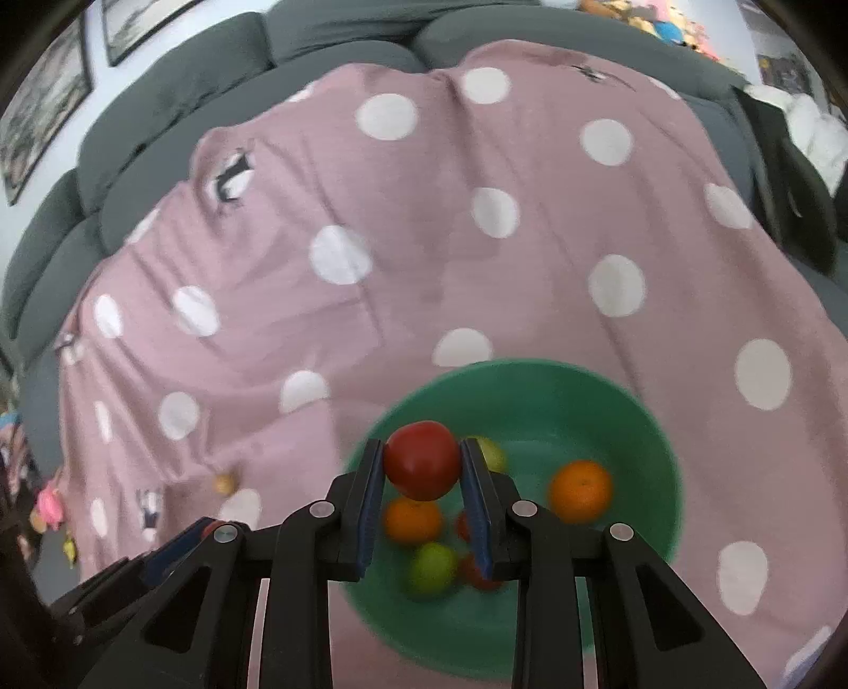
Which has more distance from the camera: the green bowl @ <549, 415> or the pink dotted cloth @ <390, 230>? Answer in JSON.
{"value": "pink dotted cloth"}
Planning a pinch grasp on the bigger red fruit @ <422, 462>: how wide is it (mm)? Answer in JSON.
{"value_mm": 27}
